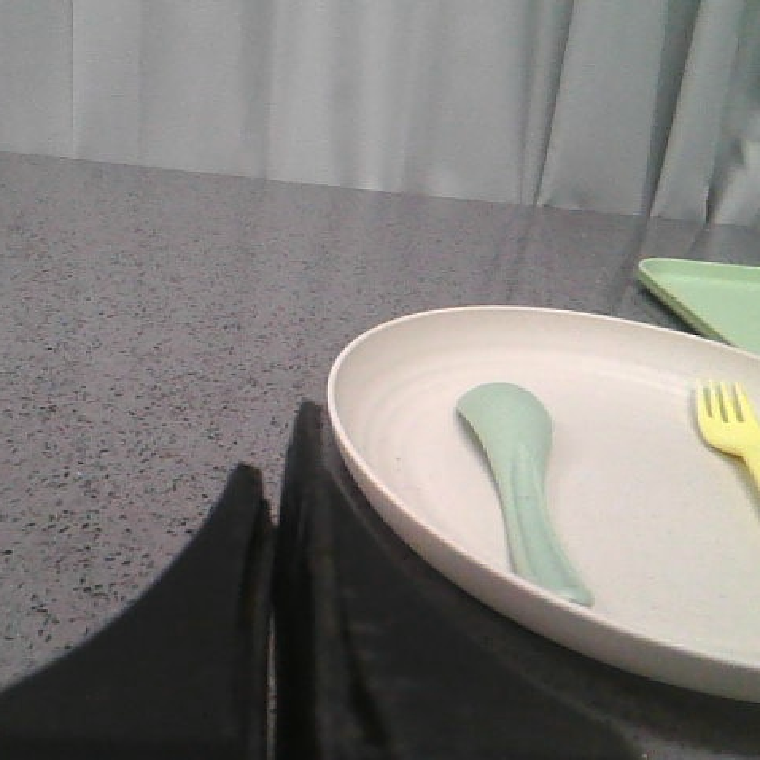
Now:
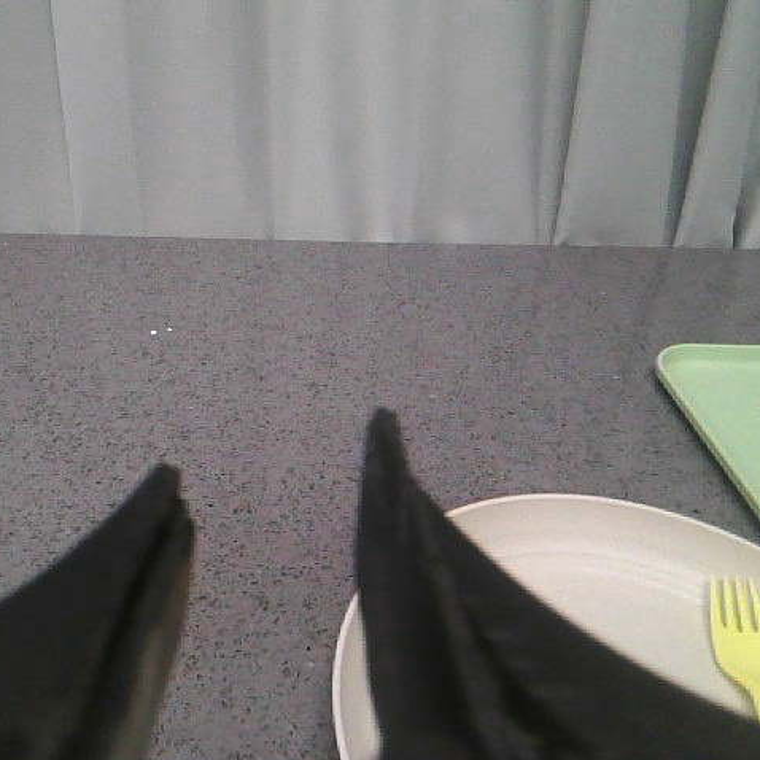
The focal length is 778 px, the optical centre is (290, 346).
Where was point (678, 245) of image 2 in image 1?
[655, 215]
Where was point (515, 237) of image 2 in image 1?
[500, 198]
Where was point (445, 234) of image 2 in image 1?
[433, 190]
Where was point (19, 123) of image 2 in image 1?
[29, 42]
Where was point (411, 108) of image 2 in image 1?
[407, 59]
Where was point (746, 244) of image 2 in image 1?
[719, 219]
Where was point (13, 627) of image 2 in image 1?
on the gripper
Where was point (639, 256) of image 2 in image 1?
[618, 221]
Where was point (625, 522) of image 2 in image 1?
[613, 336]
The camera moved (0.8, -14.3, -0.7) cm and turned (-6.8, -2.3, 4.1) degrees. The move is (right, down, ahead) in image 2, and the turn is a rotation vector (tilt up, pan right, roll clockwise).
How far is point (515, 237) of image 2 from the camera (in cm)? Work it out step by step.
Match in image 1: (500, 198)
Lens distortion: small
With the camera's turn undone = (500, 198) rotated by (6.8, 2.3, -4.1) degrees = (526, 81)
Shift in y = 81 - 237 = -156 px
Pixels from centre = 81 - 346 = -265 px
Depth = (focal length × move down - pixels from centre × move ahead) / shift = (778 × (-14.3) - (-265) × (-0.7)) / (-156) = (-11125.4 - 185.5) / (-156) = -11310.9 / (-156) = 72.5 cm
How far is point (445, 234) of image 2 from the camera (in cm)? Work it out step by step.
Match in image 1: (433, 190)
Lens distortion: small
With the camera's turn undone = (433, 190) rotated by (6.8, 2.3, -4.1) degrees = (455, 78)
Shift in y = 78 - 234 = -156 px
Pixels from centre = 78 - 346 = -268 px
Depth = (focal length × move down - pixels from centre × move ahead) / shift = (778 × (-14.3) - (-268) × (-0.7)) / (-156) = (-11125.4 - 187.6) / (-156) = -11313 / (-156) = 72.5 cm
